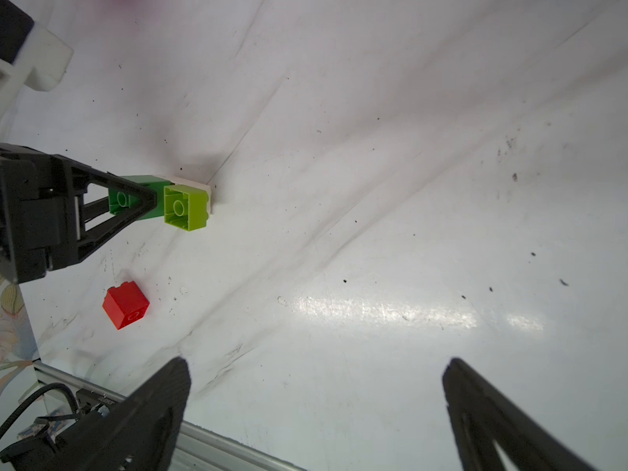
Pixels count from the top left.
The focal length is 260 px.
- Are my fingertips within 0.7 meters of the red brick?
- yes
